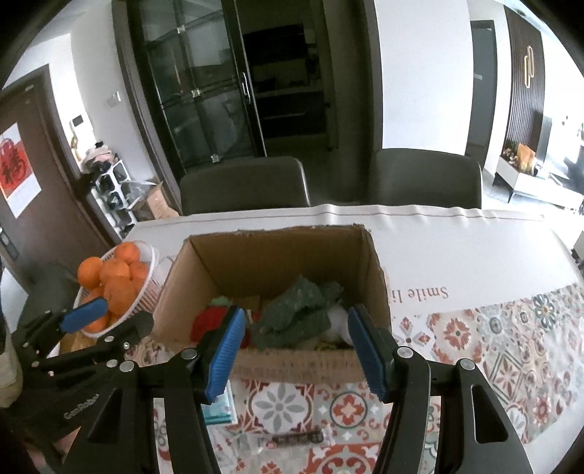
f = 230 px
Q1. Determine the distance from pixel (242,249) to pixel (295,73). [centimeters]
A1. 308.0 centimeters.

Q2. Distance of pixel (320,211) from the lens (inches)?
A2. 20.8 inches.

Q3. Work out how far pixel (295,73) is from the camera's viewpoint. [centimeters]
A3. 229.0 centimeters.

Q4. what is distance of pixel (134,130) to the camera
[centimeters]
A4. 113.3 centimeters.

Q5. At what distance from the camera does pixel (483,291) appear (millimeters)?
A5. 311 millimeters.

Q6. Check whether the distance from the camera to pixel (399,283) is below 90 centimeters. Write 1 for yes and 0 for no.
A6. 1

